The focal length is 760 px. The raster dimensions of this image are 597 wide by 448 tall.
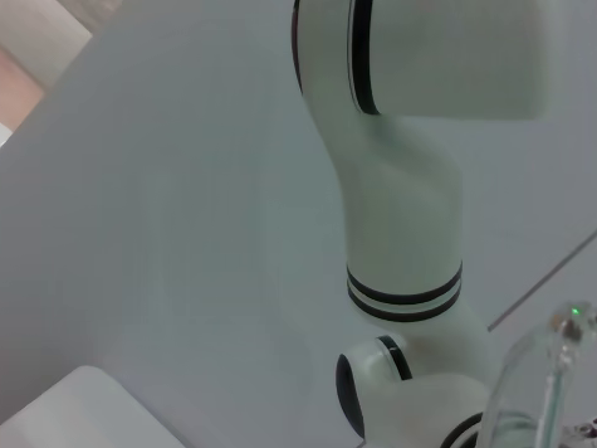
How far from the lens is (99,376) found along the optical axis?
2.127 ft

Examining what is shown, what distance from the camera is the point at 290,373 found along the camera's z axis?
652 millimetres

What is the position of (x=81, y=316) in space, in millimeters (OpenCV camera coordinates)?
(-188, 80, 658)

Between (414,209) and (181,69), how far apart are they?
0.294m

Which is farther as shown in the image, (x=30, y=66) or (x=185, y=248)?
(x=30, y=66)

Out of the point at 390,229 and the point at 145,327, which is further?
the point at 145,327

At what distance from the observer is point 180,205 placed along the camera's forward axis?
2.080 ft

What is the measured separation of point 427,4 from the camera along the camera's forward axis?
0.311 metres

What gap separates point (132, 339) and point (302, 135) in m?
0.230

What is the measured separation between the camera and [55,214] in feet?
2.118

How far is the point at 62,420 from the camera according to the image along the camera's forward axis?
0.565 m

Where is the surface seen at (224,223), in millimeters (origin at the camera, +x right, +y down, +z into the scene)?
(-62, -1, 633)

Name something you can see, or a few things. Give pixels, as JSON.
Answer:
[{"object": "glasses", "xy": [542, 410]}]

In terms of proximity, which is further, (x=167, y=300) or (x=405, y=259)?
(x=167, y=300)

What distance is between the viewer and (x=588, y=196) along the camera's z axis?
606 mm

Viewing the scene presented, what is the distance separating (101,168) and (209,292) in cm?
13.8

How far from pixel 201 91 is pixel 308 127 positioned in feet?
0.299

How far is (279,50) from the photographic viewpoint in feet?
1.987
